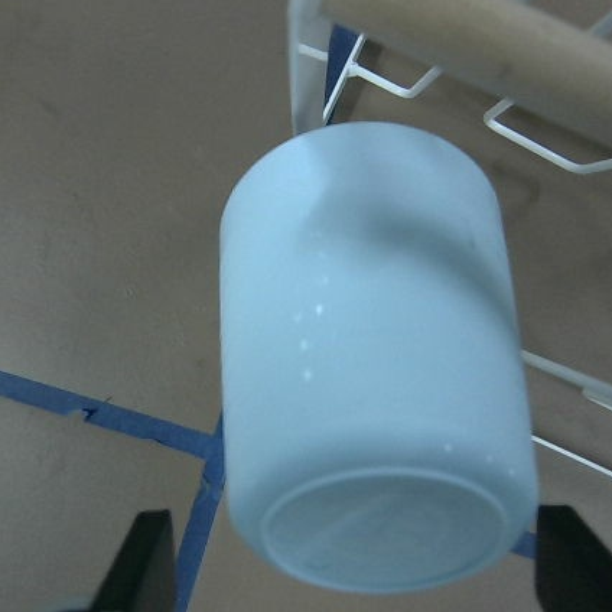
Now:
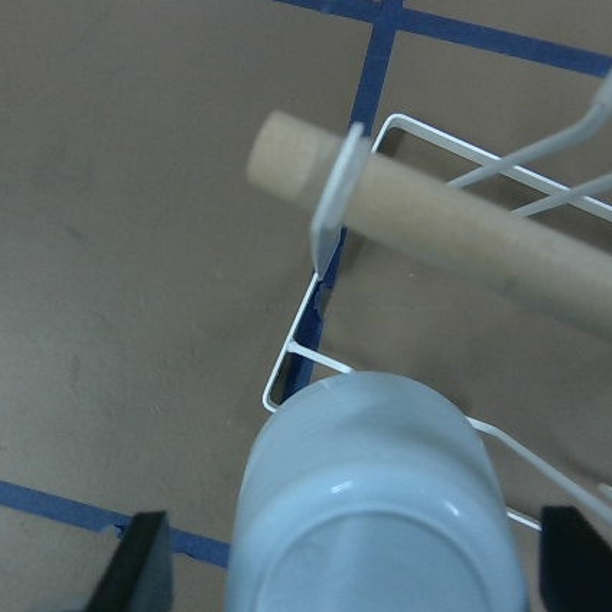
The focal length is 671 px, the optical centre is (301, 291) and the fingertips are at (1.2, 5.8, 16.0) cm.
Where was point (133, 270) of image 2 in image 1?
[109, 148]
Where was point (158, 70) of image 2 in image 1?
out of view
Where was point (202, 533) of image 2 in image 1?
[172, 419]
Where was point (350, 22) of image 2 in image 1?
out of view
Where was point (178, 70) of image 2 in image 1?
out of view
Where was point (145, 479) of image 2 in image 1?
[114, 364]
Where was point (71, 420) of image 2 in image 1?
[39, 300]
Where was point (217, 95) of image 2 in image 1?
out of view
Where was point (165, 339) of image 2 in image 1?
[140, 221]
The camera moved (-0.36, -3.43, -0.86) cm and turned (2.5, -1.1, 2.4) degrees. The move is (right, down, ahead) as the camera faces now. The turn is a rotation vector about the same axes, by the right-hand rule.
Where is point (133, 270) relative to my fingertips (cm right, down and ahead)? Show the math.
Match in image 1: (109, 148)
Lens distortion: small
Without the rotation = (109, 148) rotated by (-2.5, 1.1, -2.4) degrees = (119, 187)
Parallax in y = 187 − 270 = -83 px
Pixels from centre = 187 − 291 = -104 px
Depth = (focal length × move down − pixels from centre × move ahead) ÷ parallax = (671 × (-3.43) − (-104) × (-0.86)) ÷ (-83) = (-2301.53 − 89.44) ÷ (-83) = -2390.97 ÷ (-83) = 28.8 cm
Right of the camera = (x − centre x) × depth ÷ focal length = (133 − 301) × 28.8 ÷ 671 = -7.2 cm
Down from the camera = (y − centre y) × depth ÷ focal length = (270 − 291) × 28.8 ÷ 671 = -0.9 cm
Offset = (right, down, depth) − fingertips = (-7.2, -0.9, 28.8) − (1.2, 5.8, 16.0) = (-8.4, -6.7, 12.8) cm
Between the fingers? no
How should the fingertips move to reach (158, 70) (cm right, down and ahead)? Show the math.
Match in image 1: out of view, so can't triangulate
Depth by eye ≈ 28.7 cm
Right of the camera = (x − centre x) × depth ÷ focal length = (158 − 301) × 28.7 ÷ 671 = -6.1 cm
Down from the camera = (y − centre y) × depth ÷ focal length = (70 − 291) × 28.7 ÷ 671 = -9.5 cm
Offset = (right, down, depth) − fingertips = (-6.1, -9.5, 28.7) − (1.2, 5.8, 16.0) = (-7.3, -15.3, 12.7) cm
Between the fingers? no
